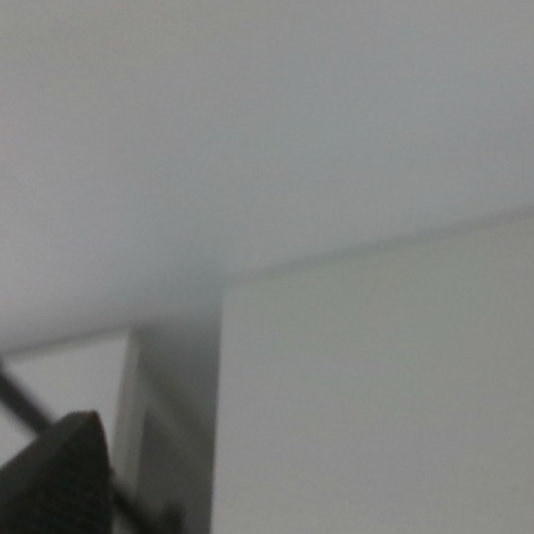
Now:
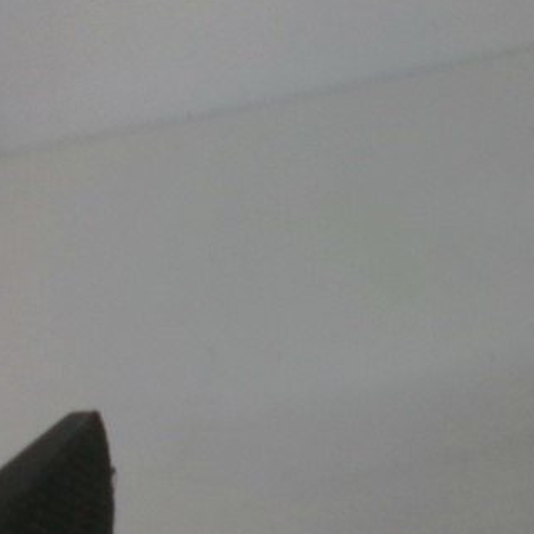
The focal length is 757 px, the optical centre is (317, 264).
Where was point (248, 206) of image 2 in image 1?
[466, 367]
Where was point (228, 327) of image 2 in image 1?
[469, 512]
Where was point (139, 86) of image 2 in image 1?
[355, 223]
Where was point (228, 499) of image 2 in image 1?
out of view
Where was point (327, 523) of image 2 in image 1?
out of view
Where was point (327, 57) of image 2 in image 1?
[521, 189]
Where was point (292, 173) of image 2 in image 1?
[499, 327]
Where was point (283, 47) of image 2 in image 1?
[482, 186]
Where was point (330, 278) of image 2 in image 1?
out of view
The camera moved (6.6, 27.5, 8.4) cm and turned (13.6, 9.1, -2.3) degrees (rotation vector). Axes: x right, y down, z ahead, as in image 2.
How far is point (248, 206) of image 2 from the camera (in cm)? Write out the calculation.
Same point in image 1: (466, 367)
Lens distortion: small
Without the rotation = (466, 367) rotated by (-13.6, -9.1, 2.3) degrees = (341, 560)
Parallax in y = 560 − 206 = 354 px
Pixels from centre = 560 − 264 = 296 px
Depth = (focal length × move down − pixels from centre × move ahead) ÷ parallax = (757 × 27.5 − 296 × 8.4) ÷ 354 = (20817.5 − 2486.4) ÷ 354 = 18331.1 ÷ 354 = 51.8 cm
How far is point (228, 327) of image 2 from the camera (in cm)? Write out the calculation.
Same point in image 1: (469, 512)
Lens distortion: small
Without the rotation = (469, 512) rotated by (-13.6, -9.1, 2.3) degrees = (342, 729)
Parallax in y = 729 − 327 = 402 px
Pixels from centre = 729 − 264 = 465 px
Depth = (focal length × move down − pixels from centre × move ahead) ÷ parallax = (757 × 27.5 − 465 × 8.4) ÷ 402 = (20817.5 − 3906) ÷ 402 = 16911.5 ÷ 402 = 42.1 cm
